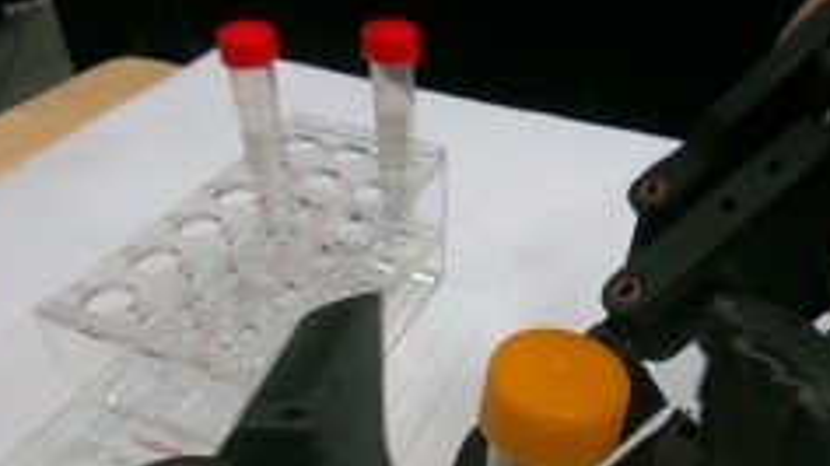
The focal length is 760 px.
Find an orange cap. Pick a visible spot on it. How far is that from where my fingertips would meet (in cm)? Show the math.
Where the fingertips would meet: at (545, 374), depth ≈ 11.2 cm
Orange cap: at (555, 394), depth ≈ 10.4 cm
Ahead = object depth - fingertip depth = 10.4 - 11.2 = -0.8 cm
Right of the fingertips ≈ 0.1 cm
Down from the fingertips ≈ 0.2 cm
Distance = √(ahead² + right² + down²) = √((-0.8)² + 0.1² + 0.2²) = 0.8 cm
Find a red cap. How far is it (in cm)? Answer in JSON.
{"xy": [390, 36], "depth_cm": 28.4}
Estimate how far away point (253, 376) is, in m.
0.23
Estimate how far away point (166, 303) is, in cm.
25.0
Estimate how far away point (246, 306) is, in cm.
25.1
